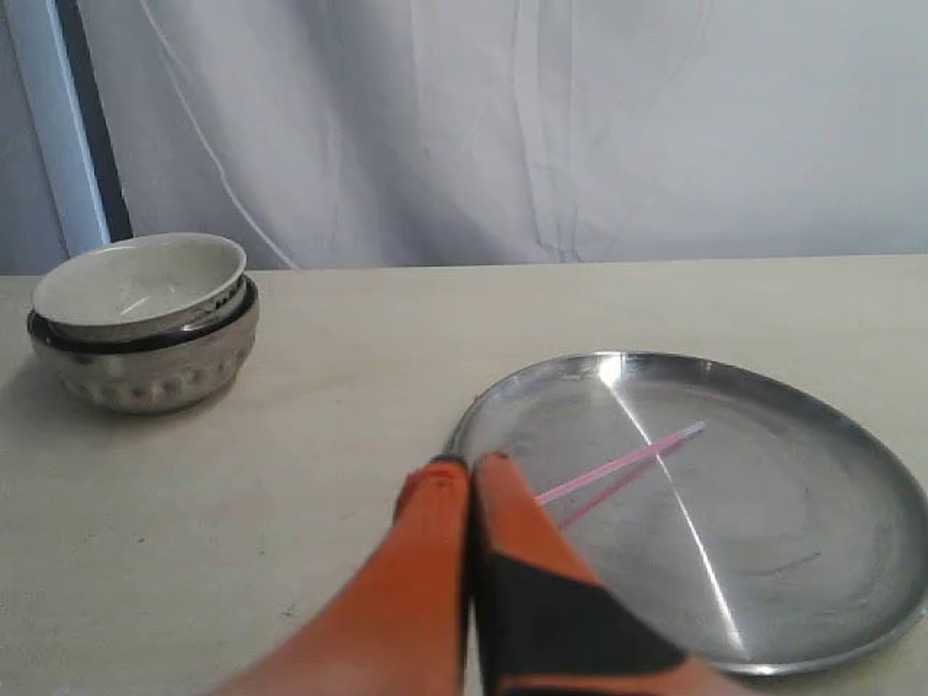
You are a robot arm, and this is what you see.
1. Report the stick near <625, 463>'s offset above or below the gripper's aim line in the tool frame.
Down: 16.5 cm.
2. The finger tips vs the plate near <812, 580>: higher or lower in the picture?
Higher.
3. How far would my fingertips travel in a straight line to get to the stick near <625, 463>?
33.6 cm.
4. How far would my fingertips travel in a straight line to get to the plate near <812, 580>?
30.8 cm.
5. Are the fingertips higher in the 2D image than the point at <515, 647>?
Yes.
